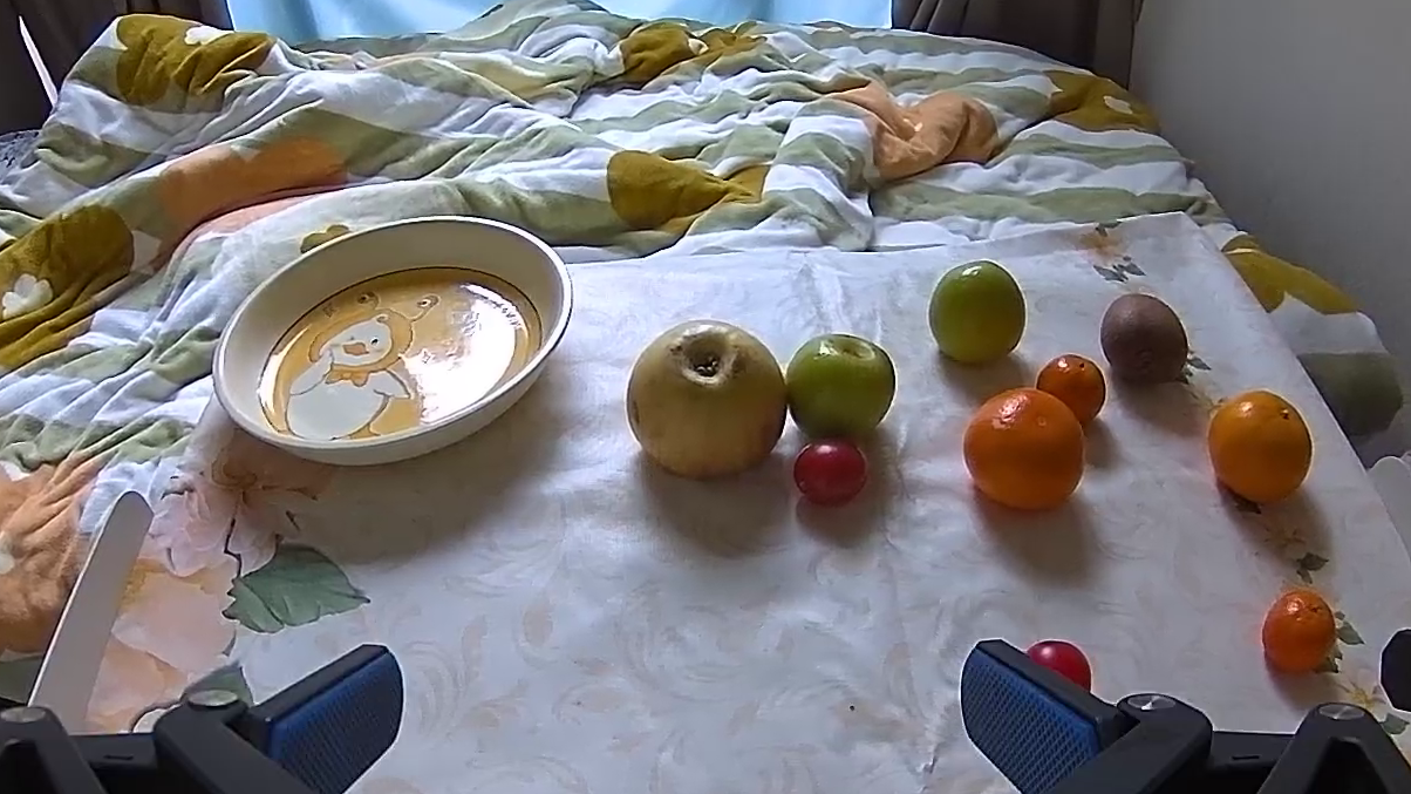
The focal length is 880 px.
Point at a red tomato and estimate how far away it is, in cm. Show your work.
Position in the image: (827, 472)
Endpoints: (792, 472), (867, 472)
Apparent size = 867 − 792 = 75 px
Real size ≈ 3.3 cm
Depth = focal length × real size / apparent size = 880 × 3.3 / 75 = 38.7 cm
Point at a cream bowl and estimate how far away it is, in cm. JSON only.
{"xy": [345, 318], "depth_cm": 47.1}
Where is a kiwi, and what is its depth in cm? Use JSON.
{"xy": [1146, 345], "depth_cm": 40.8}
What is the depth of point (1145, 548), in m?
0.35
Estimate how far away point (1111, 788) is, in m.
0.07
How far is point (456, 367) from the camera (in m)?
0.44
